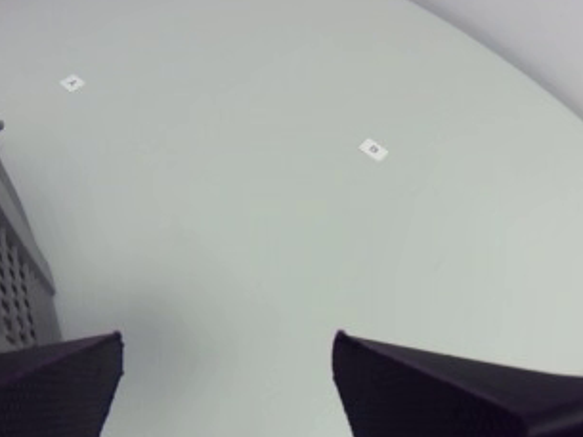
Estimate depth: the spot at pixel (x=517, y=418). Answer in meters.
I'd say 0.047 meters.

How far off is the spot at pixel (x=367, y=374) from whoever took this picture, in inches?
Close to 3.5 inches.

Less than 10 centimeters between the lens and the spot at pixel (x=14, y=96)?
no

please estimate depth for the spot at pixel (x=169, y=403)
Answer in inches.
Roughly 7.5 inches.

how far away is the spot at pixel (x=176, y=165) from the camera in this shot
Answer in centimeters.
Maybe 27.0 centimeters.

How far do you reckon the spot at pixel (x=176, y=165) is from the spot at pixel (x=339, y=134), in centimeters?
Straight line: 11.8 centimeters.

